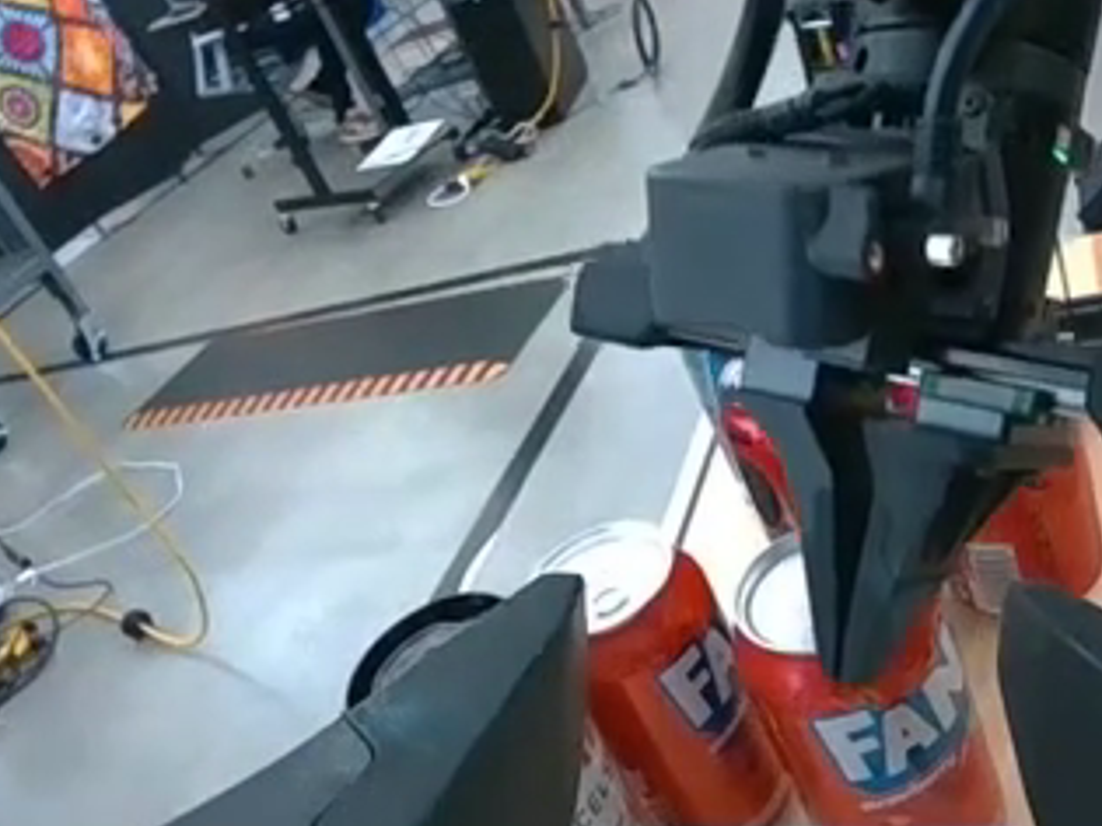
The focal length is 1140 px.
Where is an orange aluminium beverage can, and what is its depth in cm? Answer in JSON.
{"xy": [879, 743], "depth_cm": 33.2}
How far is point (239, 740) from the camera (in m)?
2.048
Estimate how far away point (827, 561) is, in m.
0.282
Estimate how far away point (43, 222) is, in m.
5.196
